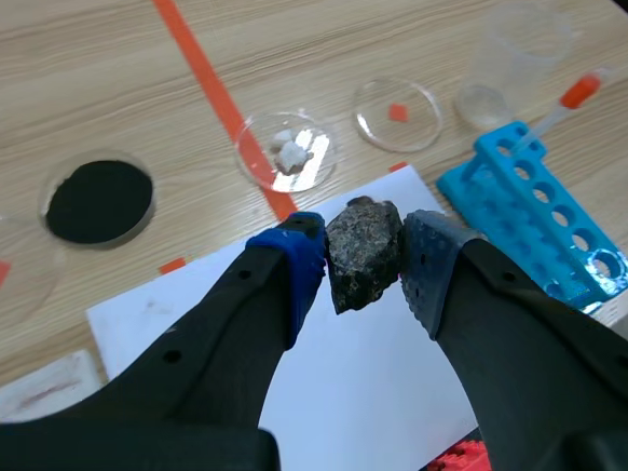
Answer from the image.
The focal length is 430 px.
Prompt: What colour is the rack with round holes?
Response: The rack with round holes is blue.

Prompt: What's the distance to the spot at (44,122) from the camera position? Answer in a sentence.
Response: The camera sees the spot at (44,122) at a depth of 37.9 centimetres.

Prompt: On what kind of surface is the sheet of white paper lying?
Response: A light wooden tabletop.

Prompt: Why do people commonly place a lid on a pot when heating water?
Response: A lid keeps heat and steam inside, so the water boils sooner.

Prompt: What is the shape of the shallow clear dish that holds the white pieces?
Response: Round and shallow.

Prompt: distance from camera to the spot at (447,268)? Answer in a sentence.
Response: In this image, the depth of the spot at (447,268) is roughly 11.6 centimetres.

